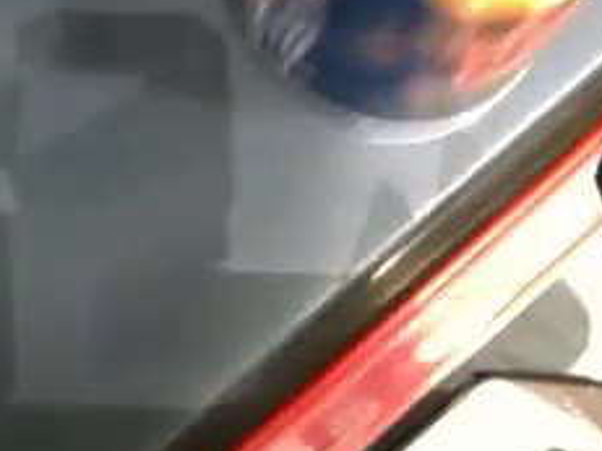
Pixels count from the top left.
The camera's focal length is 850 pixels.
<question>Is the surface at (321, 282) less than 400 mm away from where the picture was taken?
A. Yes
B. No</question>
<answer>A. Yes</answer>
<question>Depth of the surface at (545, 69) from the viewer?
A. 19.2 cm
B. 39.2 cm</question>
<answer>A. 19.2 cm</answer>
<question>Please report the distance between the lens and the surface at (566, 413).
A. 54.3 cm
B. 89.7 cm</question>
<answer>B. 89.7 cm</answer>
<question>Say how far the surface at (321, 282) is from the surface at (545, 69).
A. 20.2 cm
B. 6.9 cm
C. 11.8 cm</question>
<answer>B. 6.9 cm</answer>
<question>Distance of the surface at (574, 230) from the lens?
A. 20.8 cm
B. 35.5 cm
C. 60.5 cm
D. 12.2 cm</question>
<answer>A. 20.8 cm</answer>
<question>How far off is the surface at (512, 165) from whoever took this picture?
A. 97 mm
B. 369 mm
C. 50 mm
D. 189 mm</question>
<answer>D. 189 mm</answer>
